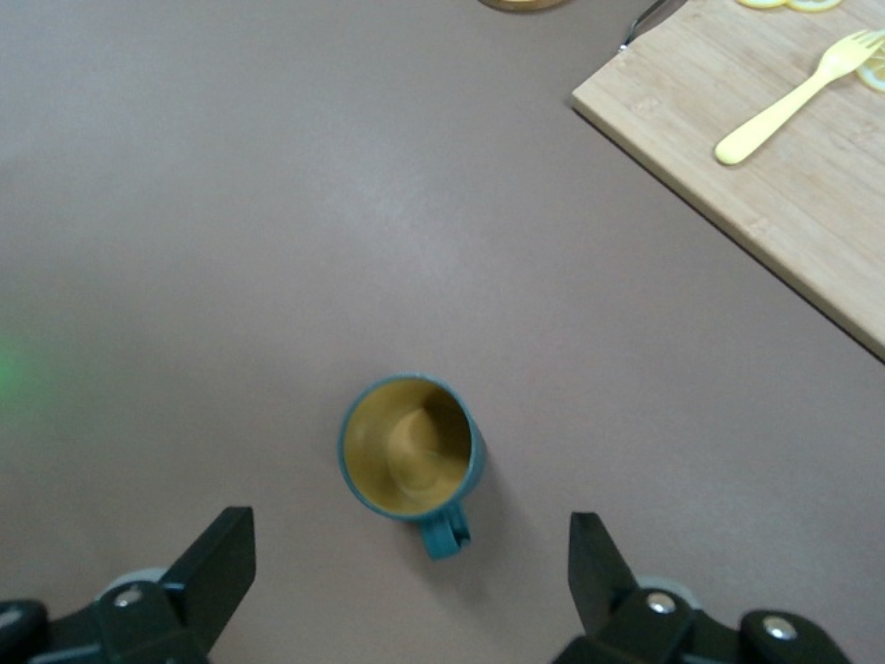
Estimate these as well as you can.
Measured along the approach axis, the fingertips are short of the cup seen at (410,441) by 9.2 inches.
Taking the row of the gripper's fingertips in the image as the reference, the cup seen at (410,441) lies above it.
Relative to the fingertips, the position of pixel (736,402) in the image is higher.
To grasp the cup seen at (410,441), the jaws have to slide left.
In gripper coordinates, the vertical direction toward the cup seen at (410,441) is down.
